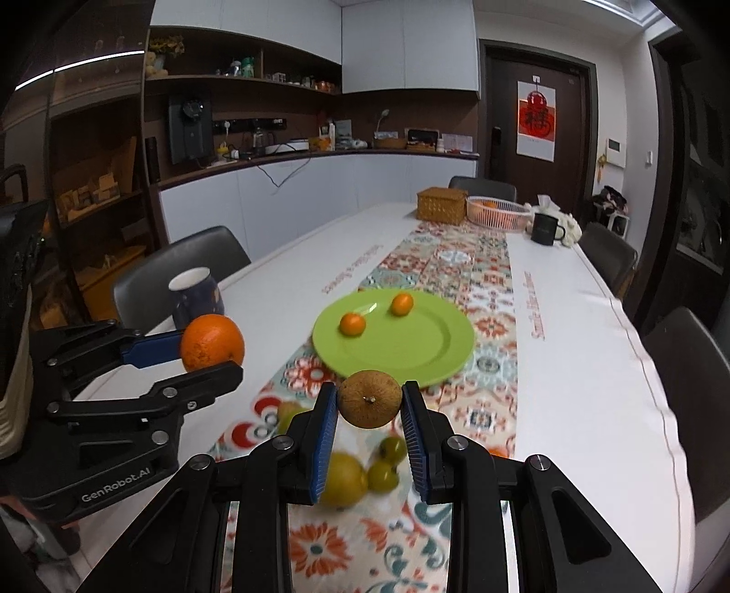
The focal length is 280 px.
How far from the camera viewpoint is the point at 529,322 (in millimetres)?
418

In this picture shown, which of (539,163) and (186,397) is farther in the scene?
(539,163)

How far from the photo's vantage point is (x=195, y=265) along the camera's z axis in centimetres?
54.7

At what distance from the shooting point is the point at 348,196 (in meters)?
1.92

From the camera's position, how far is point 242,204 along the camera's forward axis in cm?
109.7

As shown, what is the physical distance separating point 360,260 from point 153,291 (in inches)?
18.20

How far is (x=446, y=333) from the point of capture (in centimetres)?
38.2

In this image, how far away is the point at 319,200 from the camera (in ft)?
5.29

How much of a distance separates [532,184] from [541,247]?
1.63 m

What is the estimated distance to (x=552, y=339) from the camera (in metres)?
0.38

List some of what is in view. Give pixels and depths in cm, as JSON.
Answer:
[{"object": "green plate", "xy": [411, 351], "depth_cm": 35.9}, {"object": "round brown fruit", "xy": [371, 404], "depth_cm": 10.6}]

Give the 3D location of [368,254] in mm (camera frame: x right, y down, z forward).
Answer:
(-1, -142, 661)

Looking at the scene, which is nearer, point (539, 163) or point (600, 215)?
point (600, 215)

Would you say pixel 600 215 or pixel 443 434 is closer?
pixel 443 434

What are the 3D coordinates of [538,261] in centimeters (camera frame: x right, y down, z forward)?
(45.4, -14.2, 65.2)

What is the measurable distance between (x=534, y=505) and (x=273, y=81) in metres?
1.92

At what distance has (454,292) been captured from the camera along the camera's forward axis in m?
0.50

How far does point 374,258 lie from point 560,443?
0.53m
